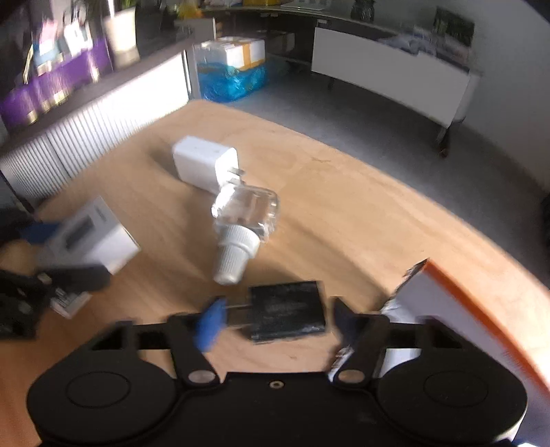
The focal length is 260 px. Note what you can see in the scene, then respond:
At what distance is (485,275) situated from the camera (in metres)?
0.164

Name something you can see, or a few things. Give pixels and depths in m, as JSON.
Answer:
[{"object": "orange-edged white box", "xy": [481, 309], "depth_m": 0.103}, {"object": "black charger", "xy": [287, 315], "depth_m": 0.133}]

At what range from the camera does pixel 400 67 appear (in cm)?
61.9

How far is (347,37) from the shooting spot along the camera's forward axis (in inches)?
25.08

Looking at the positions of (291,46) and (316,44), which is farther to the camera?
(291,46)

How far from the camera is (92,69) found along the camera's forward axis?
28.4 centimetres

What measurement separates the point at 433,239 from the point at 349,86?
125.5cm

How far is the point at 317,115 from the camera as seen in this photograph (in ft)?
3.067

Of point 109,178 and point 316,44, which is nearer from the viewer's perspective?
point 109,178

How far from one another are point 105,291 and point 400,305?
199 mm

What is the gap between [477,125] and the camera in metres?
0.869

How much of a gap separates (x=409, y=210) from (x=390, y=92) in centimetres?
76.2

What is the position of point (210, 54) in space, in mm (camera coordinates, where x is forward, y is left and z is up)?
(829, 279, 780)

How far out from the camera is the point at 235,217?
157mm

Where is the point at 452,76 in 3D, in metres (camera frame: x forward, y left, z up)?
(0.526, -0.539, 0.512)

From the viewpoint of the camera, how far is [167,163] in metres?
0.223

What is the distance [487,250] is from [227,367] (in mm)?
234
